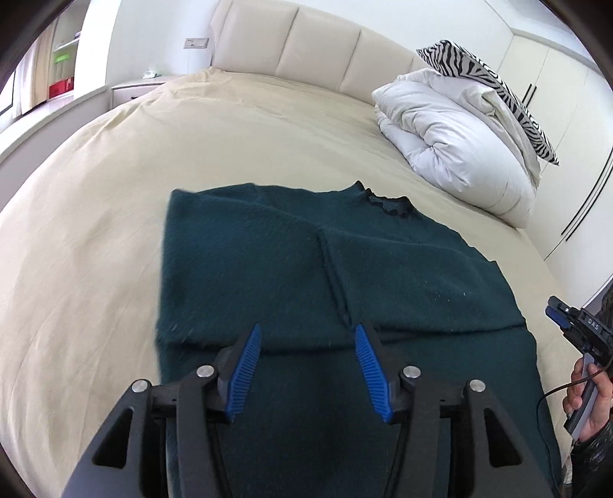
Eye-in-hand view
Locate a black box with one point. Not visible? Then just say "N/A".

N/A

Quick sanity check: the surface at column 399, row 161 more than 90 cm out from the camera? True or false?

false

Which sits closer to the camera, the surface at column 253, row 151 or the loosely folded sweater @ column 291, row 268, in this frame? Not visible? Then just say "N/A".

Closer: the loosely folded sweater @ column 291, row 268

Please tell me the depth of the surface at column 122, row 154 as seen from the camera.

I'd estimate 21.3 cm.

